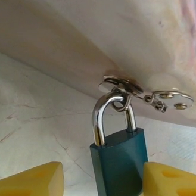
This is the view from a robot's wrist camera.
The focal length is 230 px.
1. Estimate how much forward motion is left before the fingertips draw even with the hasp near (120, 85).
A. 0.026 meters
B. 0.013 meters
B. 0.013 meters
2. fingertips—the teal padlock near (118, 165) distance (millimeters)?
7 millimeters
